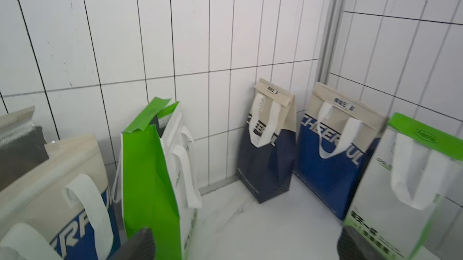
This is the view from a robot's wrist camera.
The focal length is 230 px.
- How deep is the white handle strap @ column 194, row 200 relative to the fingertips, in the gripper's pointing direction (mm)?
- around 210 millimeters
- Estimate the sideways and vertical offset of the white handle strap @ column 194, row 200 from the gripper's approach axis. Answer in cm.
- 6.9 centimeters to the left, 21.2 centimeters down
